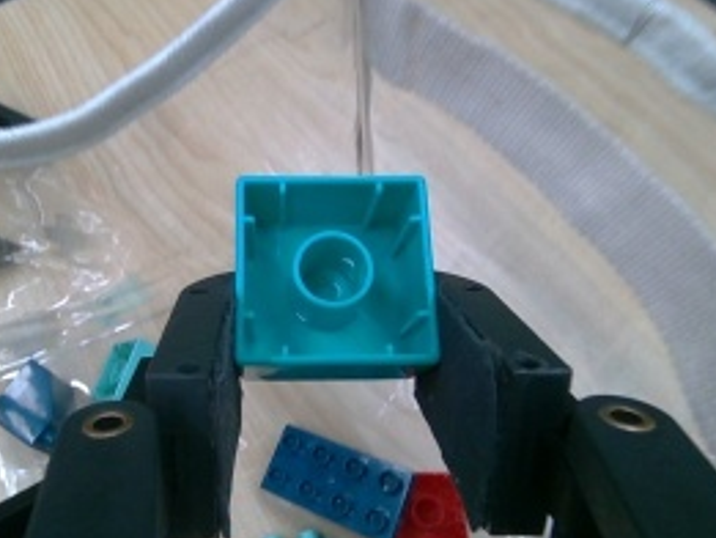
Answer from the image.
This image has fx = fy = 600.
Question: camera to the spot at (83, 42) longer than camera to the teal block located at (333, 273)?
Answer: yep

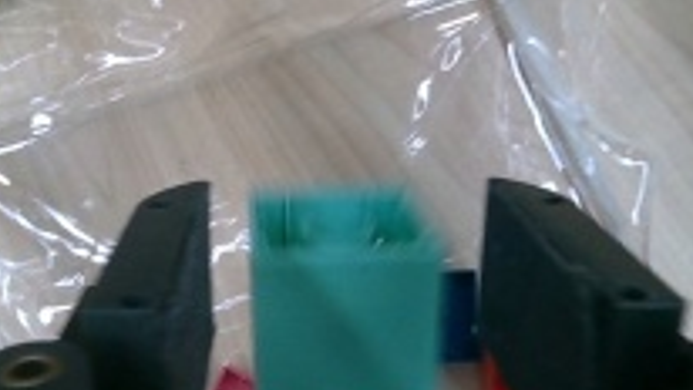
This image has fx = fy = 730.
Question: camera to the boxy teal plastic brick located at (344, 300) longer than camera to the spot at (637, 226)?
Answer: nope

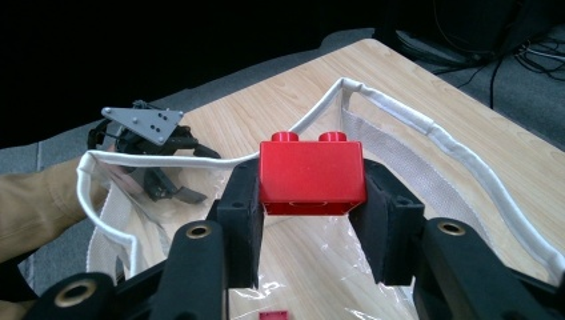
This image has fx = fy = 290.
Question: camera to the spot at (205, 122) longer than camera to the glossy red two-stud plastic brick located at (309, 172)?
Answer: yep

